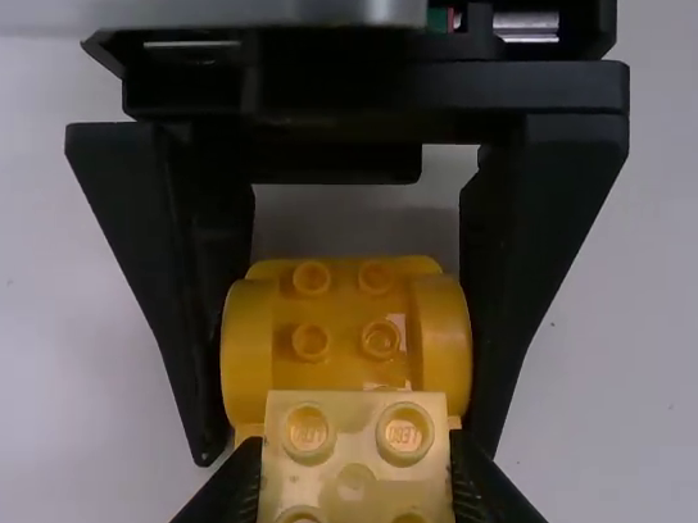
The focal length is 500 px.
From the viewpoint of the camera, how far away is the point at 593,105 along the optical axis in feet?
0.273

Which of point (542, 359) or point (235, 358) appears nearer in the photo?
point (235, 358)

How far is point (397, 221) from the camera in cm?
16.2

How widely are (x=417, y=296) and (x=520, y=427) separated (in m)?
0.051

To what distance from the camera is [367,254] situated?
156 millimetres

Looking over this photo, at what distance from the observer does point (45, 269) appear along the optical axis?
152 mm

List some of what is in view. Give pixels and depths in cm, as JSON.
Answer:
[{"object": "pale yellow block", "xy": [358, 481], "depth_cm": 8.1}]

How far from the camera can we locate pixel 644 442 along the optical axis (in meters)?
0.128

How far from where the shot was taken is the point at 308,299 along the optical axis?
4.47 inches

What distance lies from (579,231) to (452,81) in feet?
0.115

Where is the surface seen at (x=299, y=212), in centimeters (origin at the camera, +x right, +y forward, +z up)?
(-1.6, 16.3, 1.6)

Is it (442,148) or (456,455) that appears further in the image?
(442,148)

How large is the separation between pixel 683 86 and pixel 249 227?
0.178 m

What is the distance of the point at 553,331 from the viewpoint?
5.65 inches

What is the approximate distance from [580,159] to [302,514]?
0.244ft

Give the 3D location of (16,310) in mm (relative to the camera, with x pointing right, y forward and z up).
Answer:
(-97, 145, -14)

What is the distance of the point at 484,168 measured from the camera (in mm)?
116

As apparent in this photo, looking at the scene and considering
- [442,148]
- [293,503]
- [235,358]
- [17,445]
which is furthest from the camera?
[442,148]
